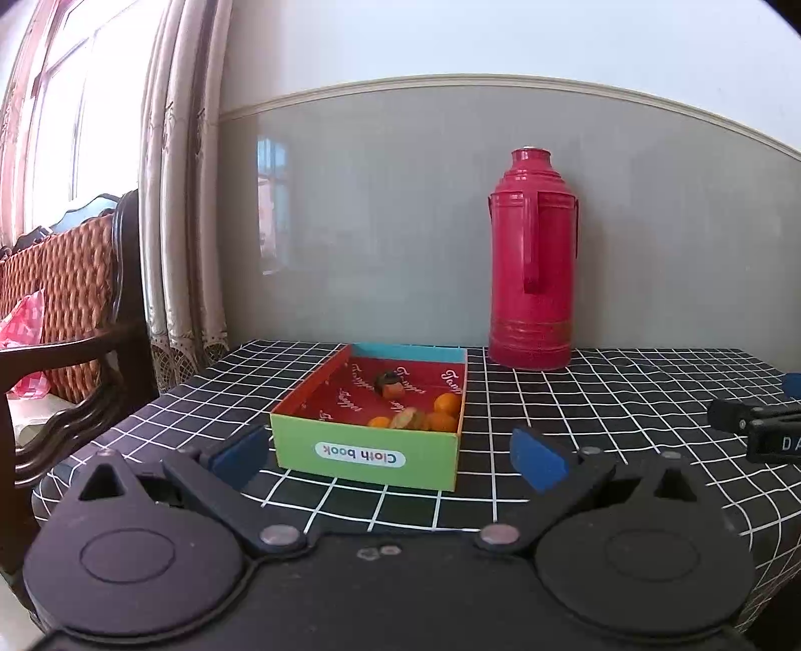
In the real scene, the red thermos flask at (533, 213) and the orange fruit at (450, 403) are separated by 29.2 cm, point to point.
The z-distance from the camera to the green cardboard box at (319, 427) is 29.7 cm.
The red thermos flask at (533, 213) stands 33.2 cm high.
